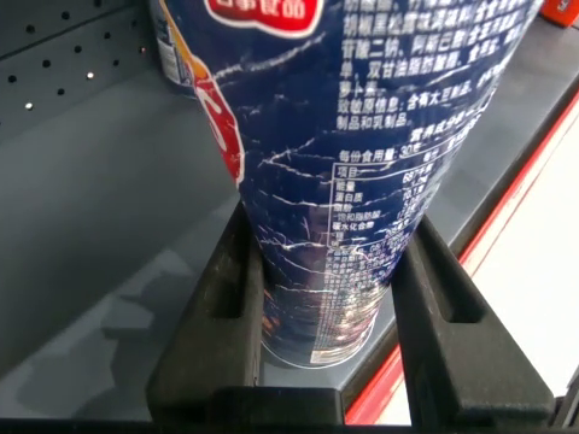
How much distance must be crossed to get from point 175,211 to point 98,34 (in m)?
0.151

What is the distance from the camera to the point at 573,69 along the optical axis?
0.431m

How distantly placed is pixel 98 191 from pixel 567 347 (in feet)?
1.520

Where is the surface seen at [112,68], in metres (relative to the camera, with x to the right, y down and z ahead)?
(-0.142, -0.120, 0.320)

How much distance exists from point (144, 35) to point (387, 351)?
0.304 metres

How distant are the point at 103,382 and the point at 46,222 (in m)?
0.112

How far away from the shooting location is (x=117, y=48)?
0.313m

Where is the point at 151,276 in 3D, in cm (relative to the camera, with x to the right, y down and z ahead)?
(-8.4, 3.6, 24.0)

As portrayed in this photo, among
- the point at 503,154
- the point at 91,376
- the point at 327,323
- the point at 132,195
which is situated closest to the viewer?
the point at 327,323

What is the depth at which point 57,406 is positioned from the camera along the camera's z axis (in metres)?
0.191

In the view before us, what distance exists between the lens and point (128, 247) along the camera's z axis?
24.8 centimetres

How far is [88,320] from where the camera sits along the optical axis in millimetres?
220

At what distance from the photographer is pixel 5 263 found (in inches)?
9.13

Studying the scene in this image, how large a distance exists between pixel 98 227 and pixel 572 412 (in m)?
0.439

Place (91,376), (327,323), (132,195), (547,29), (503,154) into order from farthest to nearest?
(547,29), (503,154), (132,195), (91,376), (327,323)

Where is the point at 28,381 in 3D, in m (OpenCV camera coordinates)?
(-0.132, 0.083, 0.197)

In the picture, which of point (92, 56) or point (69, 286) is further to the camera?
point (92, 56)

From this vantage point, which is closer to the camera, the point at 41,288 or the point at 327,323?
the point at 327,323

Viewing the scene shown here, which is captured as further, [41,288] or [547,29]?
[547,29]

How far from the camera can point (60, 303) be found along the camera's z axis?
224mm

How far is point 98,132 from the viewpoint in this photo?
294mm

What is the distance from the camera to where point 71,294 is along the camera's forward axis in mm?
228

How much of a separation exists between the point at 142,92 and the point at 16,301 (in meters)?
0.183
